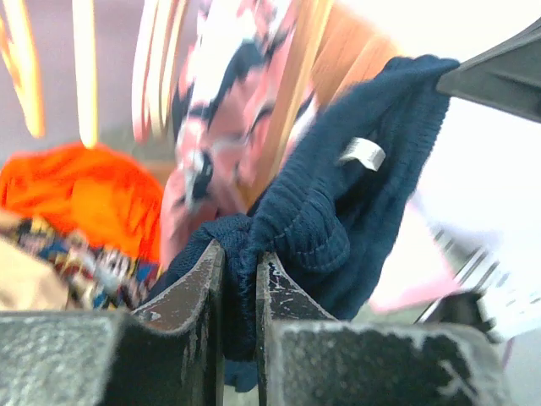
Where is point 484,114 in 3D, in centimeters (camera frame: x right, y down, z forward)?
(41.2, -17.0, 70.8)

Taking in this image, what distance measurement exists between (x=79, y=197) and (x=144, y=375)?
59.9cm

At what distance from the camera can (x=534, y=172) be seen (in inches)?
26.98

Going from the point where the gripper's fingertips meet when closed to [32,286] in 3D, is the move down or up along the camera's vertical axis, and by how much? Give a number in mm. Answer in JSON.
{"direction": "down", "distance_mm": 80}

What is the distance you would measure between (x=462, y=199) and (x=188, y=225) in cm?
66.3

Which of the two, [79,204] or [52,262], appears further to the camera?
[79,204]

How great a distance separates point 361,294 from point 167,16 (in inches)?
9.37

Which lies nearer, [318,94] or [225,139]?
[225,139]

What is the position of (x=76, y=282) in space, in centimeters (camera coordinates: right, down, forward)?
(-27.2, 11.1, 50.0)

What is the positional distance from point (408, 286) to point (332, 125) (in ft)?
2.005

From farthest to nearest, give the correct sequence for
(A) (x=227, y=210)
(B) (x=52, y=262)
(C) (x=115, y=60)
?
(C) (x=115, y=60), (B) (x=52, y=262), (A) (x=227, y=210)

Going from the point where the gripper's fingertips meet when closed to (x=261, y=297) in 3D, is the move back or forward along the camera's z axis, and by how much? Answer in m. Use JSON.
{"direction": "back", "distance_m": 0.059}

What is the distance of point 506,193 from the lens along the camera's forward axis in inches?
28.96

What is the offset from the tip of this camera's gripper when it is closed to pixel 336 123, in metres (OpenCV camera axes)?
(0.047, -0.063, 0.059)

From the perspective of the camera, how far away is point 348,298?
22.1 cm

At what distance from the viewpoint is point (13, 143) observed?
0.675m

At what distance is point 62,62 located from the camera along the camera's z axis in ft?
2.075

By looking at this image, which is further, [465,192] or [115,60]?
[465,192]

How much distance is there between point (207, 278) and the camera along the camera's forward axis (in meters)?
0.100

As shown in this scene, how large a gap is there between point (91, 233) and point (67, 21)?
1.157ft

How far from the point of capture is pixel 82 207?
22.04 inches

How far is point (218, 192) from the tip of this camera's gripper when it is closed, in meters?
0.227

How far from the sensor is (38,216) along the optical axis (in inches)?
21.76

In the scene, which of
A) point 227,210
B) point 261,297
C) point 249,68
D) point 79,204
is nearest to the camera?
point 261,297

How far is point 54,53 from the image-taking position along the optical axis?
0.614 meters

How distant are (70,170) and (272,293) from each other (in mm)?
595

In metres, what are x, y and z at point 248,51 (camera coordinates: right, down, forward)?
(-0.019, -0.129, 0.310)
